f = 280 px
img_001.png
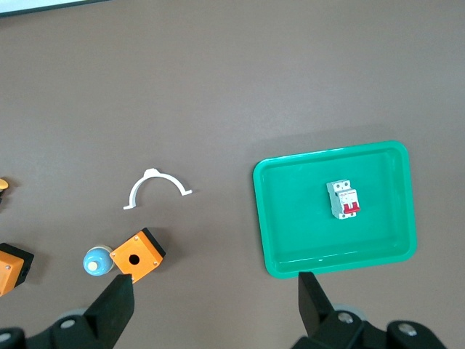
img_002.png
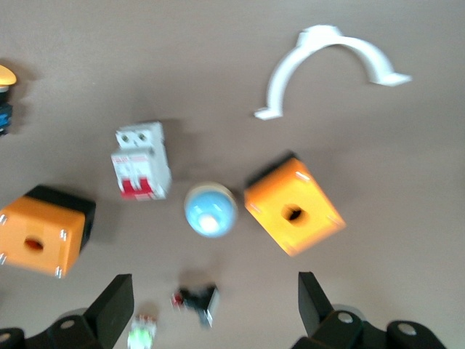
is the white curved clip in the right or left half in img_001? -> left
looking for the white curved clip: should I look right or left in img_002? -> right
